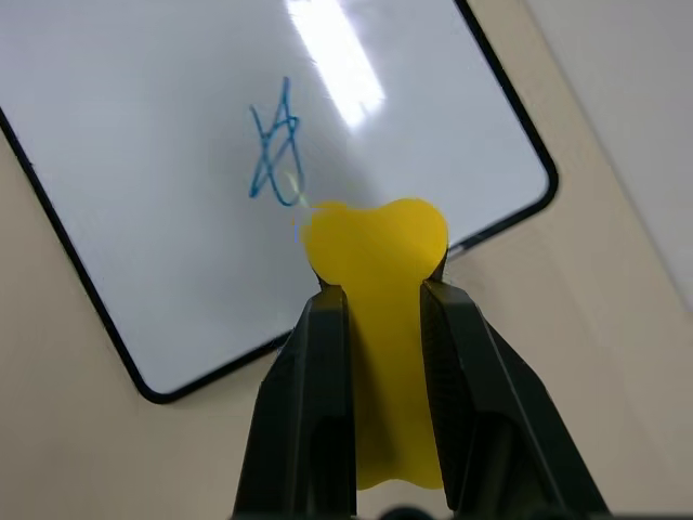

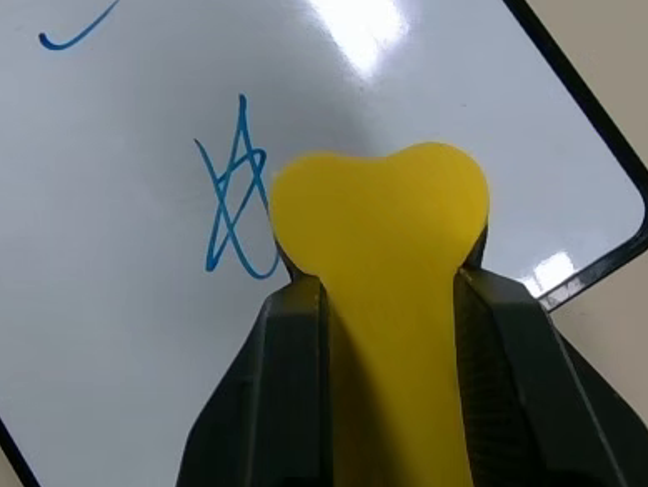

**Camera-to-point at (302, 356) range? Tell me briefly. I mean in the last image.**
The depth is 7.3cm.

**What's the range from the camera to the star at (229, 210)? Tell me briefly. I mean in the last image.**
The camera is 19.8cm from the star at (229, 210).

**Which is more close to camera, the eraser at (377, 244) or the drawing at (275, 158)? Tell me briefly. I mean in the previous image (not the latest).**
The eraser is nearer.

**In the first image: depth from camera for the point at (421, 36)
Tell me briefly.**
Looks like 20.0cm.

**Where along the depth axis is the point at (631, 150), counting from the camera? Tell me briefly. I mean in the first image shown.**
Looks like 20.8cm.

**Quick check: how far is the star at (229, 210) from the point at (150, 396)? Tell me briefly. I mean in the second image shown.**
Looks like 6.0cm.

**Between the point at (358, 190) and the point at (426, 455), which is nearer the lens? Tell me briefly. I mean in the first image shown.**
The point at (426, 455) is in front.

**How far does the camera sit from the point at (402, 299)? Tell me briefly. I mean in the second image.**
Roughly 9.5cm.

